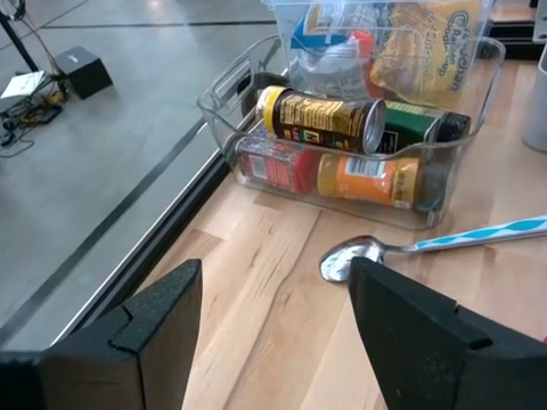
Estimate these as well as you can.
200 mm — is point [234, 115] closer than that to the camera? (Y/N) N.
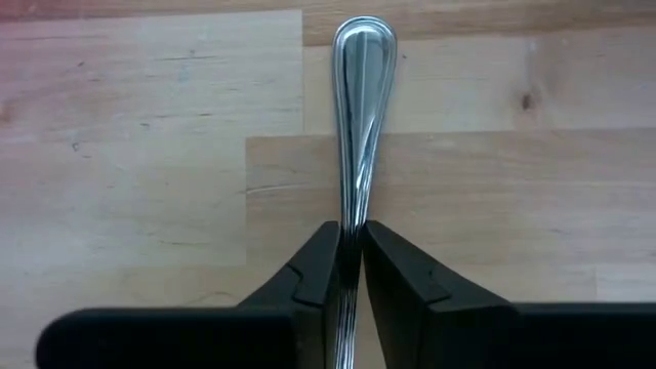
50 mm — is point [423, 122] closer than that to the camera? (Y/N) N.
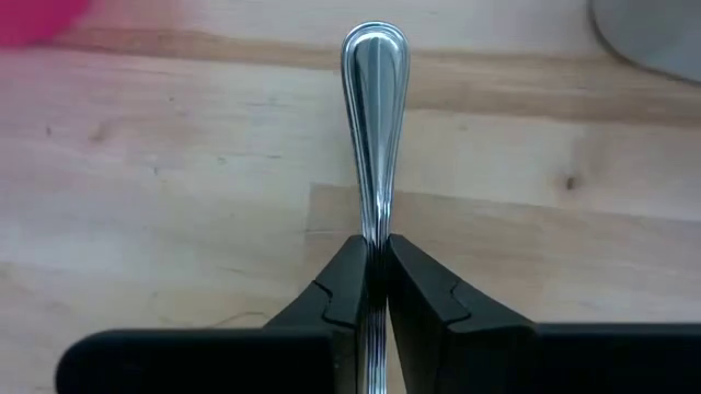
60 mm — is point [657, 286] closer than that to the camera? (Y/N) N.
